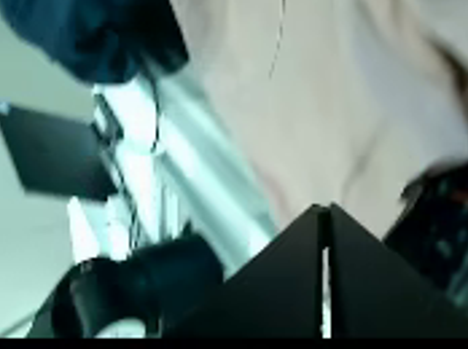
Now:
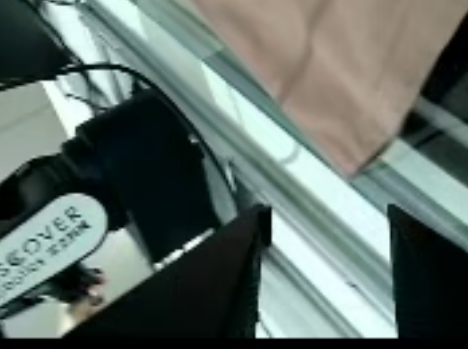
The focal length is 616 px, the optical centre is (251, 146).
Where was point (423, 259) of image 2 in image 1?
on the gripper
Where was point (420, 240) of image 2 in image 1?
on the gripper
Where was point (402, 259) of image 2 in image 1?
on the gripper
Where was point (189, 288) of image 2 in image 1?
on the gripper
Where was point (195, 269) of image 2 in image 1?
on the gripper
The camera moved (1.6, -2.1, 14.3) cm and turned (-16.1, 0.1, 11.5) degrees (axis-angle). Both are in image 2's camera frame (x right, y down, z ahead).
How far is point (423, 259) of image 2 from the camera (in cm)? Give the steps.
Same point in image 1: it moves with the camera, so can't triangulate
Depth: about 12.9 cm
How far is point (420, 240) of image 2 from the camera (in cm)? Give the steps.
Same point in image 1: it moves with the camera, so can't triangulate
Depth: about 13.8 cm
